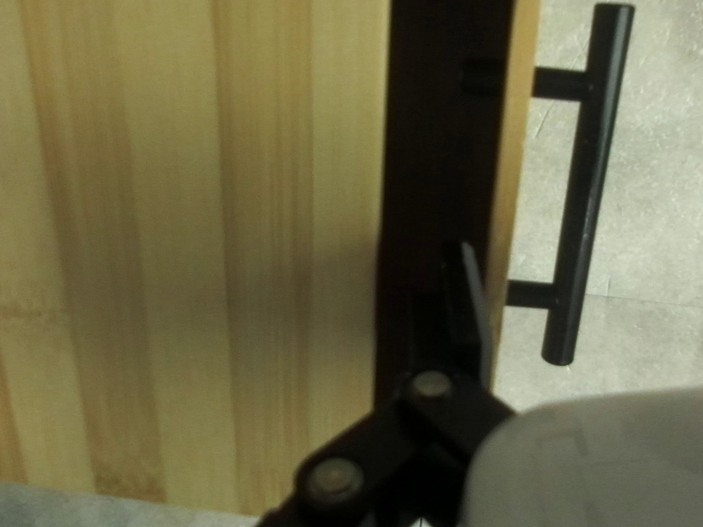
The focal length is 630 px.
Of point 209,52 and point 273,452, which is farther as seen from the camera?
point 273,452

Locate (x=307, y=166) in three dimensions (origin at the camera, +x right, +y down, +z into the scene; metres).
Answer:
(-0.010, -0.022, 0.145)

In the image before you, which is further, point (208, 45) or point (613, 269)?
point (613, 269)

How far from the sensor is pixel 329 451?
0.101m

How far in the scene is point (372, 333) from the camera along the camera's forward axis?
6.19 inches

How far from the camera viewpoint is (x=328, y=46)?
13.4 centimetres

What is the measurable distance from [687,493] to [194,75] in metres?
0.124

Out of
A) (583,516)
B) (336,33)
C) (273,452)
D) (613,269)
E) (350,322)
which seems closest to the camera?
(583,516)

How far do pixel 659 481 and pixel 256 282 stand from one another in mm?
109

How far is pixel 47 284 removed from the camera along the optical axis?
0.172m

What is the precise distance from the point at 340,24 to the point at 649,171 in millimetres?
204

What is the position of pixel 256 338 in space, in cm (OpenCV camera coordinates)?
(-2.4, 1.9, 16.5)

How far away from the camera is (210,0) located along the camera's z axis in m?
0.136

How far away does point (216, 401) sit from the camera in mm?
175

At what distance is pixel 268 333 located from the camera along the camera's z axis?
16.4cm

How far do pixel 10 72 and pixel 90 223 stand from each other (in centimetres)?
3.8

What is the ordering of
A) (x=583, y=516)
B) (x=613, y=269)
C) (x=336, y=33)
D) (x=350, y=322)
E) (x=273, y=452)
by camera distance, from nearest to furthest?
(x=583, y=516), (x=336, y=33), (x=350, y=322), (x=273, y=452), (x=613, y=269)

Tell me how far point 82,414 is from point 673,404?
16.1cm

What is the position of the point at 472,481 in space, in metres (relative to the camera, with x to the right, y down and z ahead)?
(0.015, 0.027, 0.076)

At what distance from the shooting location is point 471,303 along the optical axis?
11.9cm

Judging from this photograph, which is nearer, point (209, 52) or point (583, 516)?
point (583, 516)

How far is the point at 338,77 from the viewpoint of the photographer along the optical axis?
0.136m

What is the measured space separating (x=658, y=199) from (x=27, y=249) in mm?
255
